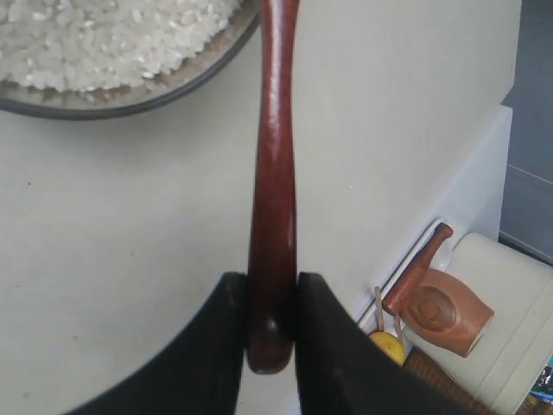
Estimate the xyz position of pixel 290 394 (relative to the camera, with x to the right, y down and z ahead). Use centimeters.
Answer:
(1.9, 24.8, 51.8)

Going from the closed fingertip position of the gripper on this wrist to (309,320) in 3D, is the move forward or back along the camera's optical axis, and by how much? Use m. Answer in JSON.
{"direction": "back", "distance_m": 0.029}

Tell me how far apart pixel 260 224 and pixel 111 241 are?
0.15m

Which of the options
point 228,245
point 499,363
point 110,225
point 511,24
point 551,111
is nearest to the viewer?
point 110,225

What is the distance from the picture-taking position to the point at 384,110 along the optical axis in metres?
0.38

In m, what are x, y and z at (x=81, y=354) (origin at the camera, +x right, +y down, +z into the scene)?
(-0.112, 0.096, 0.250)

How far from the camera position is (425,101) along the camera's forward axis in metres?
0.43

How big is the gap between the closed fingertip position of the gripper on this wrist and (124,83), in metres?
0.08

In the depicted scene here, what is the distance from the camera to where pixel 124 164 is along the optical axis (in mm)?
214

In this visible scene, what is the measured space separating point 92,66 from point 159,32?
2.4cm

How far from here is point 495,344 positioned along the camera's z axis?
64.4 cm

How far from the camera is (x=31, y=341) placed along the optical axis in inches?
8.68

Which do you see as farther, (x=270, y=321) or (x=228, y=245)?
(x=228, y=245)

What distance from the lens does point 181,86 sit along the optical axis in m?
0.14

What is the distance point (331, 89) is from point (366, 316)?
1.167ft

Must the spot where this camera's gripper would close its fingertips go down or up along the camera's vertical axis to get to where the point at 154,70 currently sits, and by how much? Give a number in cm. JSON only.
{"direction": "up", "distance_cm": 7.1}

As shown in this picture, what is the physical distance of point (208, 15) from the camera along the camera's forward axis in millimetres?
145

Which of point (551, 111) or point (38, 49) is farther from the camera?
point (551, 111)

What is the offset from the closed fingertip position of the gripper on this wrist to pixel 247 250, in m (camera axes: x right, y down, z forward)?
(-0.021, 0.014, 0.203)

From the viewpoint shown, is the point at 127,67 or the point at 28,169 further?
the point at 28,169

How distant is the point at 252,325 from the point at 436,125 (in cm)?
43.0

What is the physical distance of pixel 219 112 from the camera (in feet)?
0.80

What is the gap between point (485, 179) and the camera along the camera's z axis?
0.69 metres

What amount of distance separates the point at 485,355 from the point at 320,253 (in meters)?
0.40

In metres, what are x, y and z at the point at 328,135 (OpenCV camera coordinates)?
(0.042, -0.043, 0.334)

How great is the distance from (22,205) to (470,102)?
494mm

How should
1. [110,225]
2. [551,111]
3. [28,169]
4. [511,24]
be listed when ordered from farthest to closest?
1. [551,111]
2. [511,24]
3. [110,225]
4. [28,169]
